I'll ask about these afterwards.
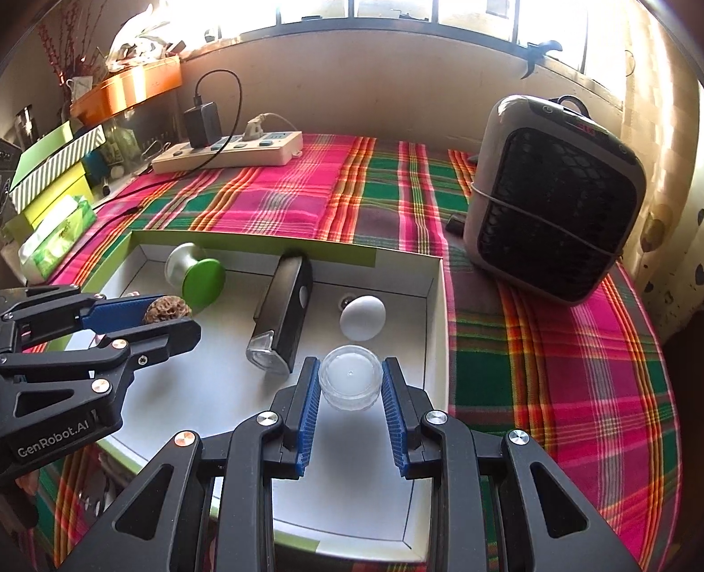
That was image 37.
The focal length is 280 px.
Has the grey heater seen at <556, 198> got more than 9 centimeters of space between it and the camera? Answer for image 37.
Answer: yep
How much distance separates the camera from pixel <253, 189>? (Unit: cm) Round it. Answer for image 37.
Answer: 27
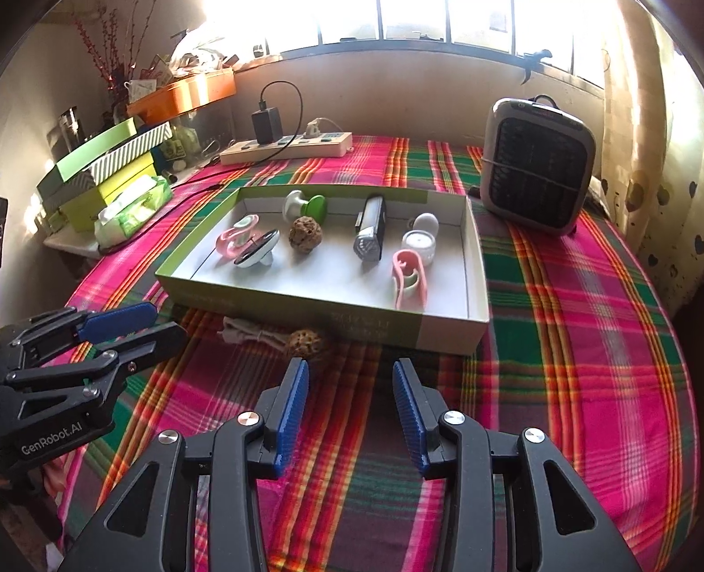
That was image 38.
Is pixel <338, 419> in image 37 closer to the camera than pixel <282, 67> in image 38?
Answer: yep
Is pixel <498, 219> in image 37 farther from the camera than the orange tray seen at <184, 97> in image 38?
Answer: nope
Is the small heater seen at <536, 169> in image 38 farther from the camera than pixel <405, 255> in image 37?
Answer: yep
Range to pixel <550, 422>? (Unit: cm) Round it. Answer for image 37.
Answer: 11
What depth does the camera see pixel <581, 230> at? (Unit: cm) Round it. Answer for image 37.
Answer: 12
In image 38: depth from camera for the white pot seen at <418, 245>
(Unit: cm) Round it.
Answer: 21
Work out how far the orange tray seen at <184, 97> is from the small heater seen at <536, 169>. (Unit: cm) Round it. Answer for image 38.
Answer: 62
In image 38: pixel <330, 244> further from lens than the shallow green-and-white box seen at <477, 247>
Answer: yep
